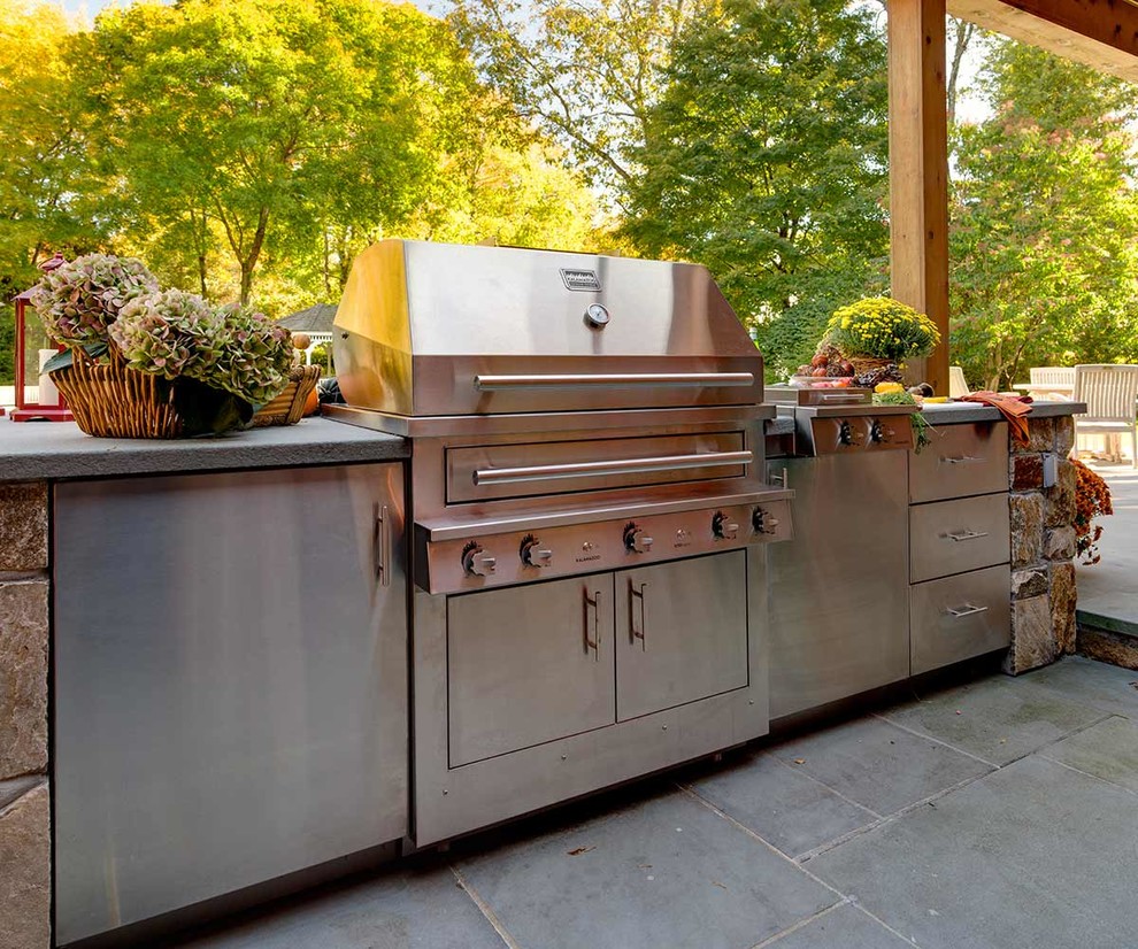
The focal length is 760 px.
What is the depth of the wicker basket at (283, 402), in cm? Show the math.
Opposite edges: (317, 366), (264, 427)
Actual size ≈ 17.9 cm
Size in pixels = √((317 − 264)² + (427 − 366)²) = 81 px
Distance from the camera = focal length × actual size / size in pixels = 760 × 17.9 / 81 = 168.0 cm
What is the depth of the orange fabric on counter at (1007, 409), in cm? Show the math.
Opposite edges: (961, 395), (1029, 443)
Actual size ≈ 26.4 cm
Size in pixels = √((1029 − 961)² + (443 − 395)²) = 83 px
Distance from the camera = focal length × actual size / size in pixels = 760 × 26.4 / 83 = 241.7 cm
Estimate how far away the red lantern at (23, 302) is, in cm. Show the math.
Opposite edges: (56, 253), (55, 421)
Actual size ≈ 38.7 cm
Size in pixels = √((56 − 55)² + (421 − 253)²) = 168 px
Distance from the camera = focal length × actual size / size in pixels = 760 × 38.7 / 168 = 175.1 cm
